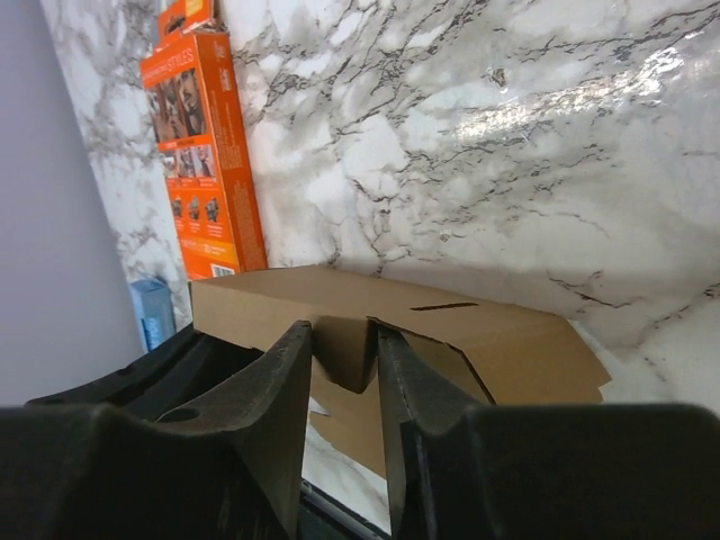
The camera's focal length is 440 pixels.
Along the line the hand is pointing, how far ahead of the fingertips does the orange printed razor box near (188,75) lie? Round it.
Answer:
About 20 centimetres.
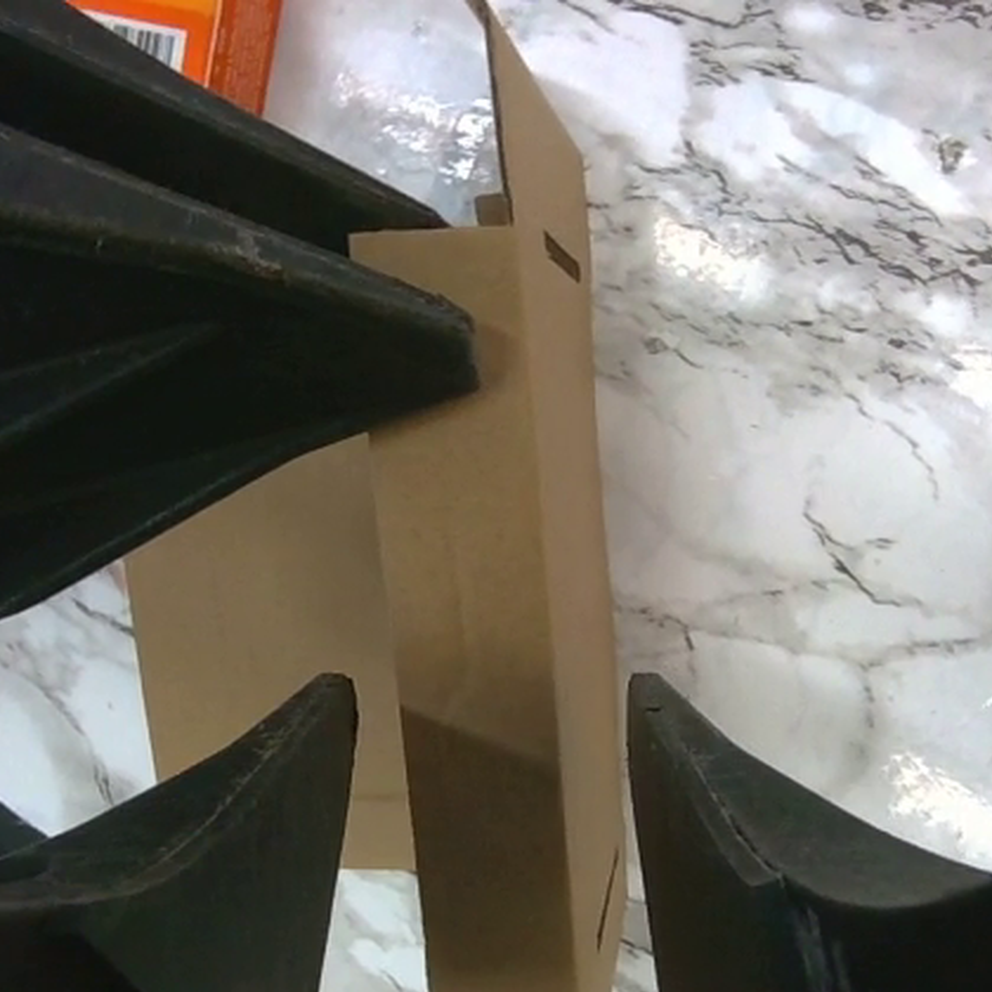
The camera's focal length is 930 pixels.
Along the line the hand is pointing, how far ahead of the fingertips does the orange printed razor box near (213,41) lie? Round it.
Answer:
About 14 centimetres.
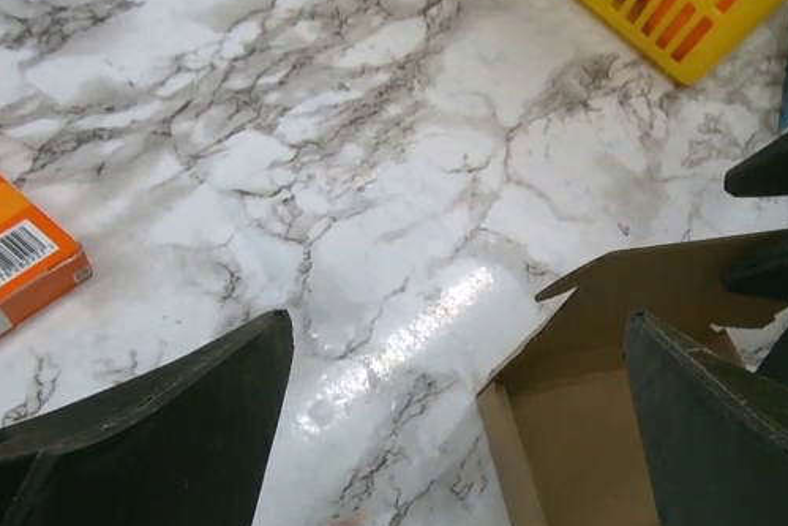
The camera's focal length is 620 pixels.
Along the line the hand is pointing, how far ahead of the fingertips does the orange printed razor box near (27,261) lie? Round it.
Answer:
About 6 centimetres.
